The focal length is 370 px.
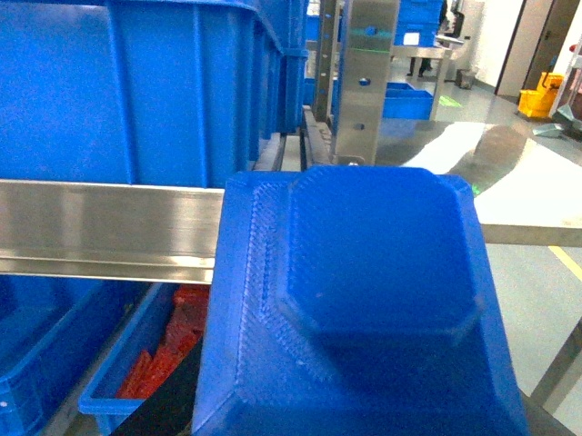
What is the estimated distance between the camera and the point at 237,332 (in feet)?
0.207

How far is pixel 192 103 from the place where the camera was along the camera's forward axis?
0.983 ft

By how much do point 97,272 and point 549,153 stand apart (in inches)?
39.20

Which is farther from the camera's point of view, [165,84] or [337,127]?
[337,127]

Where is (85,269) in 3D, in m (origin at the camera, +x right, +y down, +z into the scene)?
(-0.207, 0.041, 0.355)

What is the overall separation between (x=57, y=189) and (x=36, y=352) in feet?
1.653

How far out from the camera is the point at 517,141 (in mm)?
973

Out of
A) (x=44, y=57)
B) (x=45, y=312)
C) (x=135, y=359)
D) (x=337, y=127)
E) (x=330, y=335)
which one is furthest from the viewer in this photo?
(x=45, y=312)

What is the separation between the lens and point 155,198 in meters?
0.322

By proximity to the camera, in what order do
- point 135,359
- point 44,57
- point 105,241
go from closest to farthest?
point 44,57, point 105,241, point 135,359

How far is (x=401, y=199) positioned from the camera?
0.067 m

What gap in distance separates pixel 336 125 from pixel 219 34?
0.184m

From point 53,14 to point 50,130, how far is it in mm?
89

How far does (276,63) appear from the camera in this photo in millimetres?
624

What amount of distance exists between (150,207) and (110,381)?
468mm

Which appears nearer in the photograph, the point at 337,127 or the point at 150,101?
the point at 150,101

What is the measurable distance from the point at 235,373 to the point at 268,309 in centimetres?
1.2

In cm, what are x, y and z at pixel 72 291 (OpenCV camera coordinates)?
(-61.2, 17.4, 98.8)

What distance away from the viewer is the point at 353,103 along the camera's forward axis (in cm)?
40.8

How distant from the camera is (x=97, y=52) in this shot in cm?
28.4

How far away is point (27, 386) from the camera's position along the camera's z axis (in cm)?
64.4

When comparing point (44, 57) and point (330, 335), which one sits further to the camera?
point (44, 57)

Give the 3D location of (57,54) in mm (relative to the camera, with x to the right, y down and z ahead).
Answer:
(-188, -135, 285)
